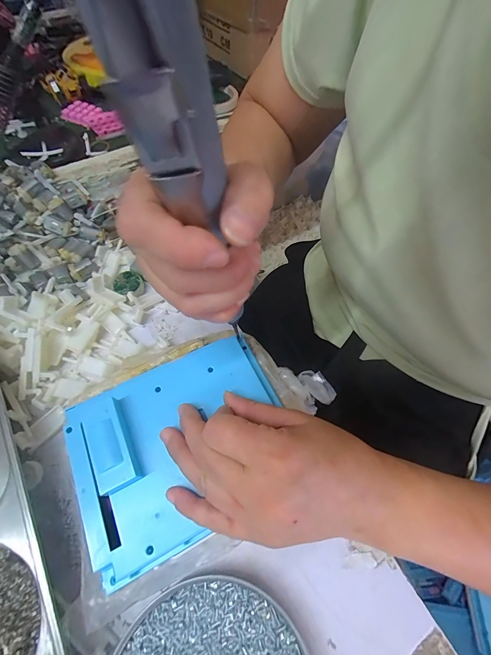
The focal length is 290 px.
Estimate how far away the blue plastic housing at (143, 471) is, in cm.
21.3
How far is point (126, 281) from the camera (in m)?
0.326
